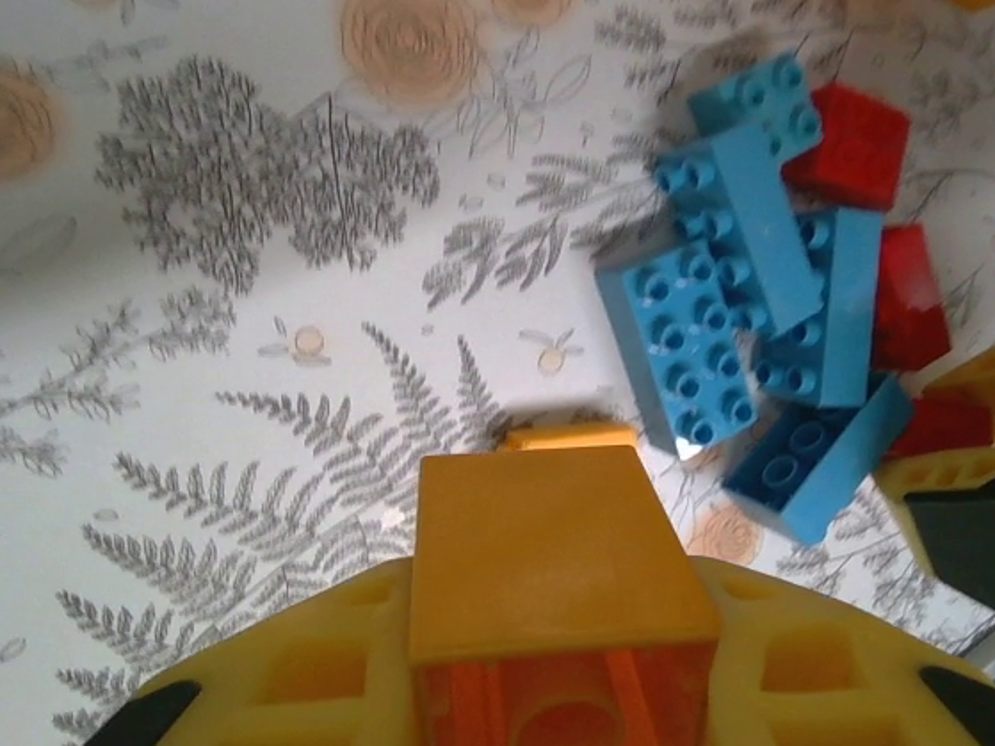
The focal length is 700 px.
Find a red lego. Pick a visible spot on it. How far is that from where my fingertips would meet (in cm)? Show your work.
Where the fingertips would meet: pixel (557, 596), depth ~ 9.4 cm
Red lego: pixel (912, 324), depth ~ 23.5 cm
Ahead = object depth - fingertip depth = 23.5 - 9.4 = 14.1 cm
Right of the fingertips ~ 12.4 cm
Down from the fingertips ~ -4.0 cm
Straight-line distance = sqrt(ahead**2 + right**2 + down**2) = sqrt(14.1**2 + 12.4**2 + (-4.0)**2) = 19.2 cm
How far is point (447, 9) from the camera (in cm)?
20.0
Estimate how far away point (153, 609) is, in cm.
18.6
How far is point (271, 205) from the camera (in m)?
0.187
